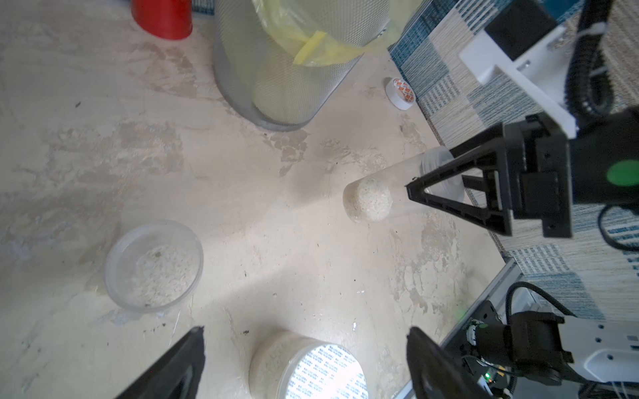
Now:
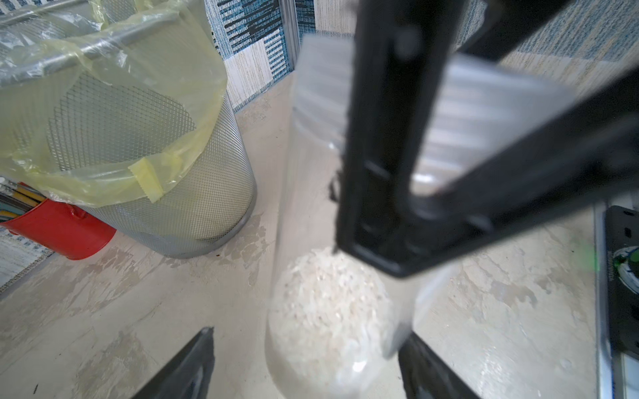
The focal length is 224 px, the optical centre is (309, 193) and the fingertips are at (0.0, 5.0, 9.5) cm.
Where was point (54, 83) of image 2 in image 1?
out of view
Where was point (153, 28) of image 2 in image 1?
out of view
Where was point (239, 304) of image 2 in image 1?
[266, 180]
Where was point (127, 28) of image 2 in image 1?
out of view
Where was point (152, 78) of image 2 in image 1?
out of view
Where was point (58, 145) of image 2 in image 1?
out of view
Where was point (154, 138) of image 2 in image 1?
[337, 28]
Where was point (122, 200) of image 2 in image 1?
[283, 45]
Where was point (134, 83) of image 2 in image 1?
out of view
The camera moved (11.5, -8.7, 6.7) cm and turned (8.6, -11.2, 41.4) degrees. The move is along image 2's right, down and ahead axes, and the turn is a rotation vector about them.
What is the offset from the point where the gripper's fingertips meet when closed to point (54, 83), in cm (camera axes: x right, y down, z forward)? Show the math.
Match in image 1: out of view, so can't triangulate
Depth by eye: about 14.1 cm
Right of the camera: about -16.1 cm
Down from the camera: about -6.5 cm
Offset = (right, down, depth) - fingertips = (-16.1, -6.5, 14.1) - (0.0, 5.0, 9.5) = (-16.1, -11.5, 4.6) cm
Between the fingers? no
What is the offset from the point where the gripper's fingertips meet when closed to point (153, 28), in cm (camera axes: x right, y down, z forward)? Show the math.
Match in image 1: out of view, so can't triangulate
Depth by eye: about 16.9 cm
Right of the camera: about -11.7 cm
Down from the camera: about -11.7 cm
Offset = (right, down, depth) - fingertips = (-11.7, -11.7, 16.9) - (0.0, 5.0, 9.5) = (-11.7, -16.7, 7.4) cm
Between the fingers? no
